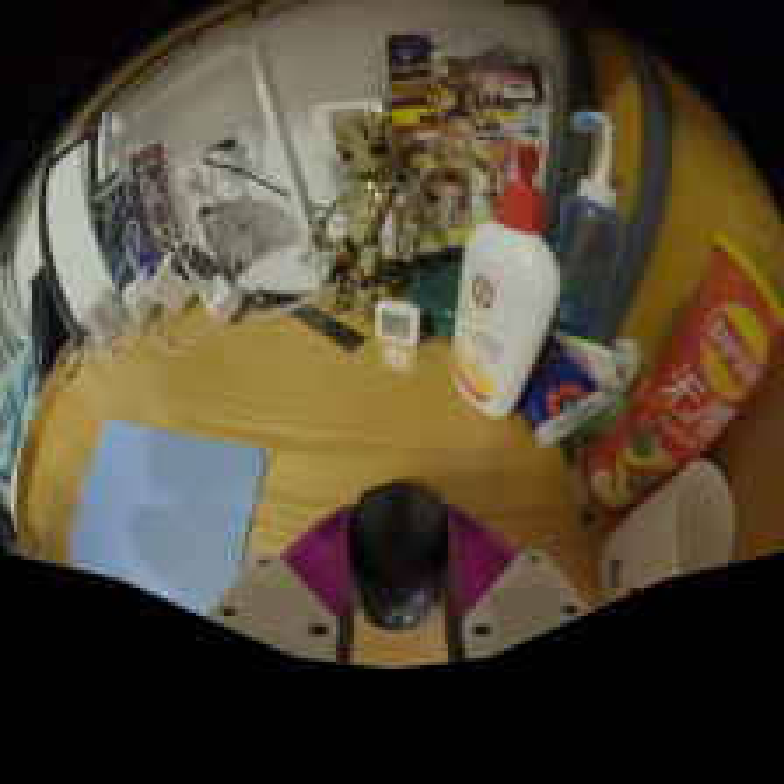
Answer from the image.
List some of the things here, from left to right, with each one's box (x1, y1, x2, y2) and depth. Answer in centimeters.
- white power adapter: [147, 252, 196, 312], 34.6 cm
- white power adapter: [178, 245, 245, 322], 32.8 cm
- green bowl: [413, 262, 462, 340], 31.4 cm
- white lotion pump bottle: [452, 144, 560, 420], 16.3 cm
- blue transparent bottle: [553, 112, 626, 336], 21.7 cm

